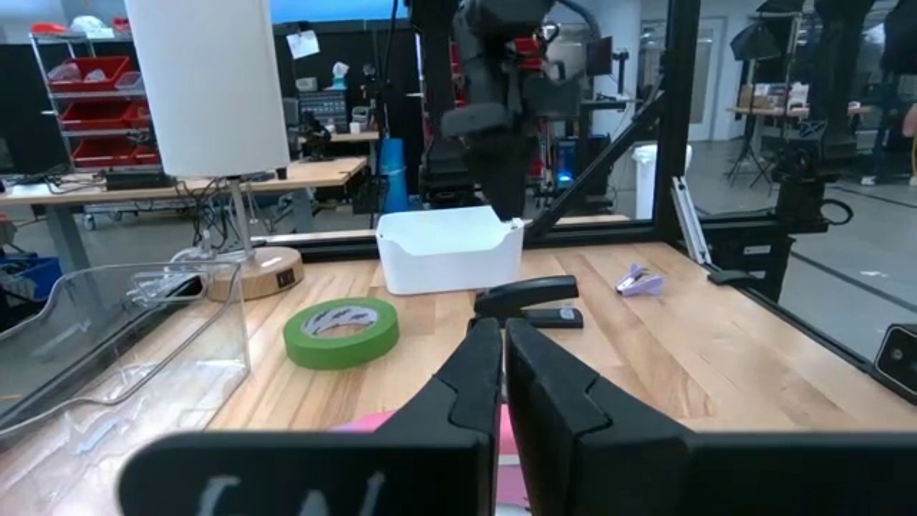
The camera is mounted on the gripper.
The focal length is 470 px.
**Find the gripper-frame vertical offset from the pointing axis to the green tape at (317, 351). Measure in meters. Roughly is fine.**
0.18 m down

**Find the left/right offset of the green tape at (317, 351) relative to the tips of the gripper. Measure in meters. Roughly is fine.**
0.15 m to the left

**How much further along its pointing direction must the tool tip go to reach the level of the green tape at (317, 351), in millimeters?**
297 mm

